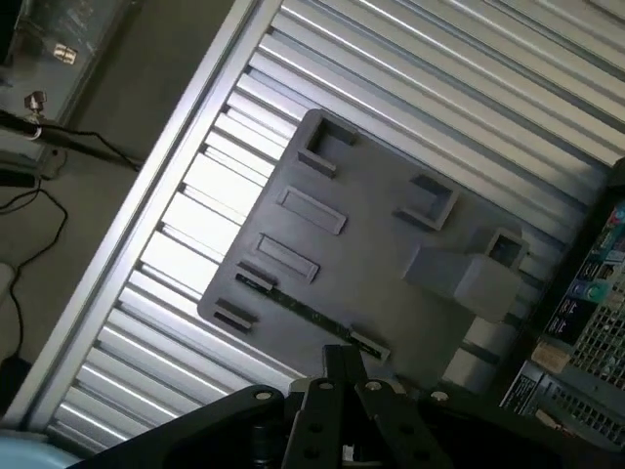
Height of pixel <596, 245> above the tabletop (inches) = 0.9
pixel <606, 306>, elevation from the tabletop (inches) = 2.5
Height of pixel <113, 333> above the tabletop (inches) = 0.0
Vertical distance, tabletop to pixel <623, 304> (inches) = 3.0
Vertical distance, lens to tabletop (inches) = 13.4
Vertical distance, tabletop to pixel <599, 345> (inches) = 2.8
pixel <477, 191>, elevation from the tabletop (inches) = 0.0
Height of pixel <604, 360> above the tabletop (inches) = 3.4
